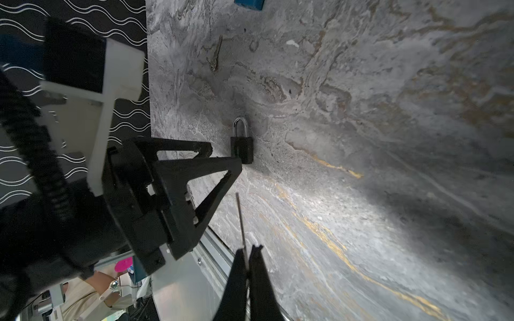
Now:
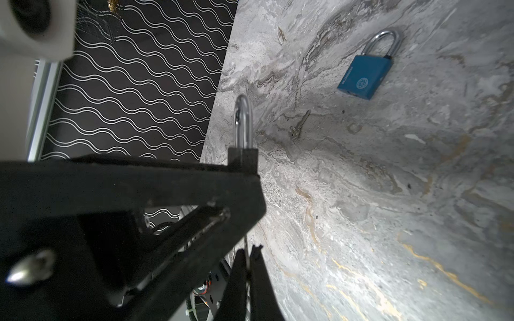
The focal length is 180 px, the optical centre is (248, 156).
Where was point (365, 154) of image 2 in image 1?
[262, 71]
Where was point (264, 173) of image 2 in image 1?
[198, 114]
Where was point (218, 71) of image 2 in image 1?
[143, 9]
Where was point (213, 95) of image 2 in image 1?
[144, 40]
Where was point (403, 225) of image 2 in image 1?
[288, 127]
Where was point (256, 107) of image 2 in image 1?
[181, 44]
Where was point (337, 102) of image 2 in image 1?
[240, 20]
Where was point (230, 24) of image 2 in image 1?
out of view
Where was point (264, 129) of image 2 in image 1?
[192, 68]
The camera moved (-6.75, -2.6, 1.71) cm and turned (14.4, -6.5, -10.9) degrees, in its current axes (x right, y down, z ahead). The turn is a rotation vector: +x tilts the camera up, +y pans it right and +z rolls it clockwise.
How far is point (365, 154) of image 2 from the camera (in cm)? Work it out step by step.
Same point in image 1: (262, 71)
Lens distortion: small
Without the rotation = (262, 71) rotated by (-14.4, 6.5, 10.9) degrees = (292, 126)
Shift in x = 292 − 365 = -73 px
Pixels from centre = 292 − 248 = 44 px
Depth = (focal length × move right − pixels from centre × move ahead) ÷ shift = (180 × (-6.75) − 44 × 1.71) ÷ (-73) = (-1215 − 75.24) ÷ (-73) = -1290.24 ÷ (-73) = 17.7 cm
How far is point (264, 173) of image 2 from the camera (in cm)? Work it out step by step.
Same point in image 1: (198, 114)
Lens distortion: small
Without the rotation = (198, 114) rotated by (-14.4, 6.5, 10.9) degrees = (225, 154)
Shift in x = 225 − 264 = -39 px
Pixels from centre = 225 − 248 = -23 px
Depth = (focal length × move right − pixels from centre × move ahead) ÷ shift = (180 × (-6.75) − (-23) × 1.71) ÷ (-39) = (-1215 − (-39.33)) ÷ (-39) = -1175.67 ÷ (-39) = 30.1 cm
